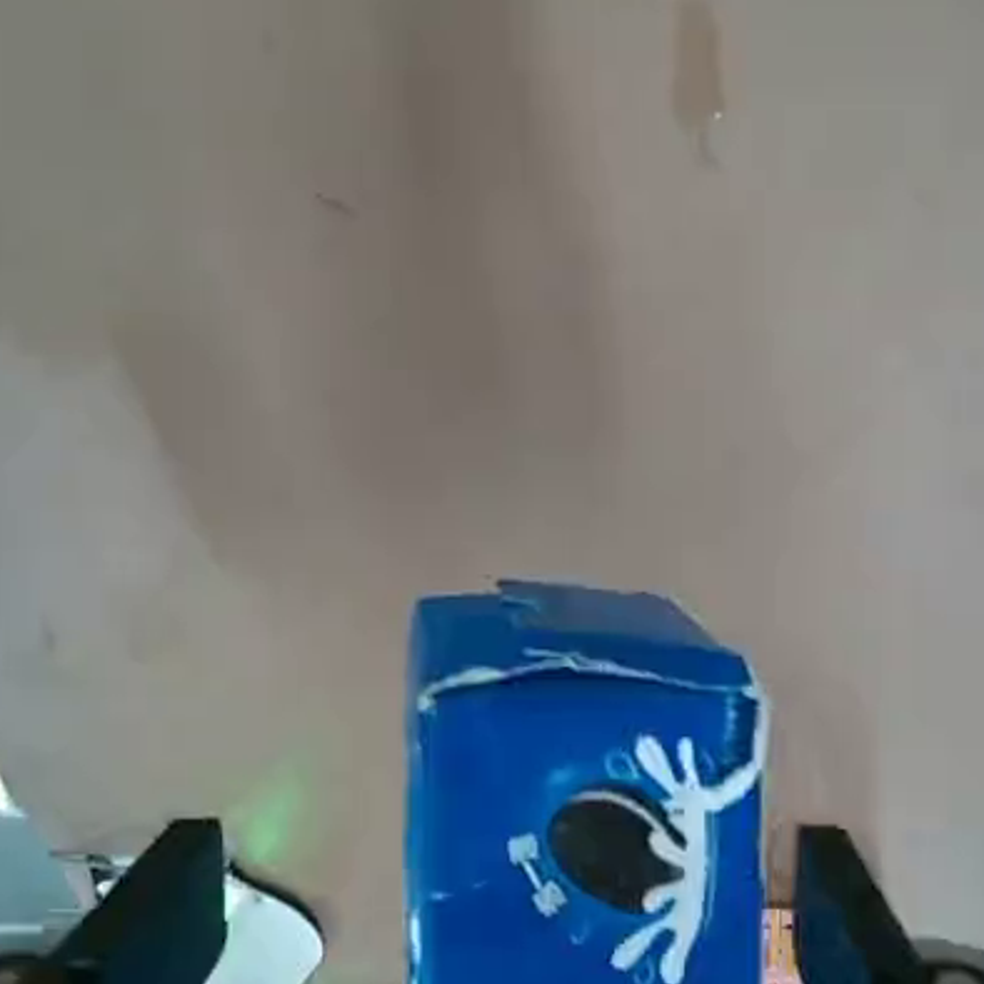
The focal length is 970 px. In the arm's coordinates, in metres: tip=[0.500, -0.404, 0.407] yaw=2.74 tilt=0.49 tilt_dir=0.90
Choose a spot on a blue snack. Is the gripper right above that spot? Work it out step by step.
Blue snack: at (583, 847)
Going straight down, the gripper lands at: (514, 837)
Error right in the image ≈ 0.012 m
Error up in the image ≈ 0.005 m
Image right, in the arm's axes = (cos(yaw), sin(yaw)) = (cos(2.74), sin(2.74)) = (-0.920, 0.391)
Image up, in the arm's axes = (-sin(yaw), cos(yaw)) = (-0.391, -0.920)
Move = error right * image right + error up * image up = 0.012 * (-0.920, 0.391) + 0.005 * (-0.391, -0.920) = (-0.013, 0.000) m
Goal = tip + move = (0.500, -0.404) + (-0.013, 0.000) = (0.487, -0.404) m
Length of the move = sqrt((-0.013)^2 + 0.000^2) = 0.013 m
Lined up (within 0.02 m)? 0.013 < 0.02, so yes
